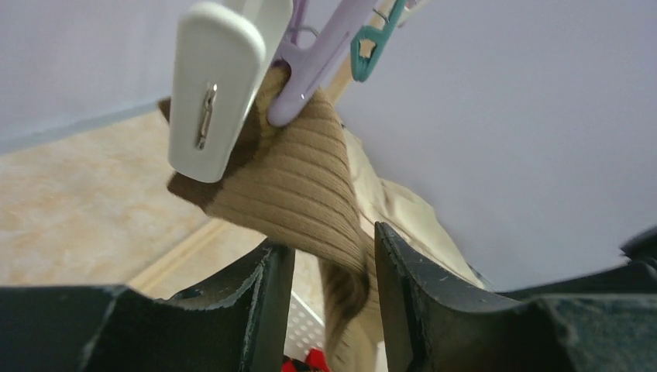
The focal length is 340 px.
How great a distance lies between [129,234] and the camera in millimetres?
449

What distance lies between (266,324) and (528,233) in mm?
861

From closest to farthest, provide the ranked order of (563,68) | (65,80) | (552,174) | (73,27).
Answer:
1. (73,27)
2. (65,80)
3. (563,68)
4. (552,174)

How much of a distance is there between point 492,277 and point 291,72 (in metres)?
0.916

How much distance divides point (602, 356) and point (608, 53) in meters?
0.780

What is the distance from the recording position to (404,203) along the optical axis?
0.786m

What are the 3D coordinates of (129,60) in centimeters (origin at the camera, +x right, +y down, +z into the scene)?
(-33.3, -20.6, 54.1)

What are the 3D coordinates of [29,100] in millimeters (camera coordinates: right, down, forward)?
(-410, -116, 446)

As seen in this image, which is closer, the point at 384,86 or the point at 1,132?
the point at 1,132

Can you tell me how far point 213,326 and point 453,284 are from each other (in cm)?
5.5

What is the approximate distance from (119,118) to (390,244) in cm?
61.1

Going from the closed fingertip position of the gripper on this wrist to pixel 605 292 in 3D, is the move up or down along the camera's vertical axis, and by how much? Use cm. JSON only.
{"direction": "down", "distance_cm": 4.6}

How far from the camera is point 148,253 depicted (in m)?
0.446

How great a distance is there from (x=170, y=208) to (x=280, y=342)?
1.525ft

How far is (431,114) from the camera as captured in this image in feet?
2.510

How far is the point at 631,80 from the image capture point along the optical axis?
1.965 feet

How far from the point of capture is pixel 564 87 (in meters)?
0.646

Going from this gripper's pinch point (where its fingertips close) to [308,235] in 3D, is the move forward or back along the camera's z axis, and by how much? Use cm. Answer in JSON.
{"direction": "back", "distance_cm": 3.2}

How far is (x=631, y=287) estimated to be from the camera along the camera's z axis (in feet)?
0.638

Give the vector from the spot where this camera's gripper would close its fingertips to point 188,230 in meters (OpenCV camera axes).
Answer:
(-0.218, 0.048, 0.352)

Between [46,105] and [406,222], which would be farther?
[406,222]

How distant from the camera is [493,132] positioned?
2.399 feet

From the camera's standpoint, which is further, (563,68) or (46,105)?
(563,68)

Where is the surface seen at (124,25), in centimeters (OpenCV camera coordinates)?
(-31.0, -23.7, 49.0)

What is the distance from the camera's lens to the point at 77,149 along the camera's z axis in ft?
1.594

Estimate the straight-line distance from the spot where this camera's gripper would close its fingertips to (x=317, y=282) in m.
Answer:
0.448

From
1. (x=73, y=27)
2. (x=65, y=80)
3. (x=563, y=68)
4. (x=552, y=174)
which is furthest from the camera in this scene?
(x=552, y=174)
